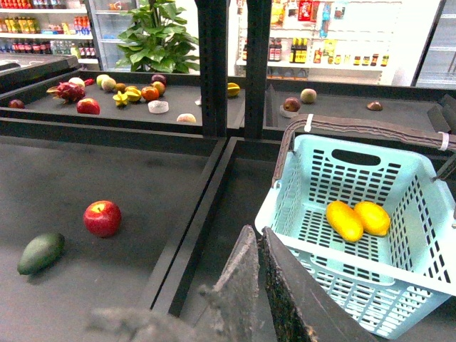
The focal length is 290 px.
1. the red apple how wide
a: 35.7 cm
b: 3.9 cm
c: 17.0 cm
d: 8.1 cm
d
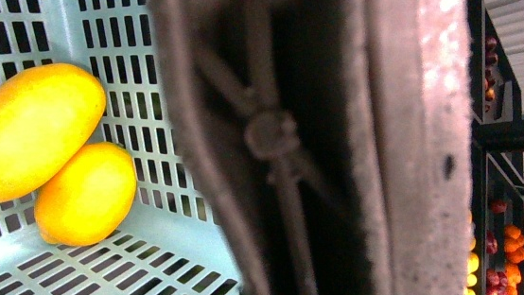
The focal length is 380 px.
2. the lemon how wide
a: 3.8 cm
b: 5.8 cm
b
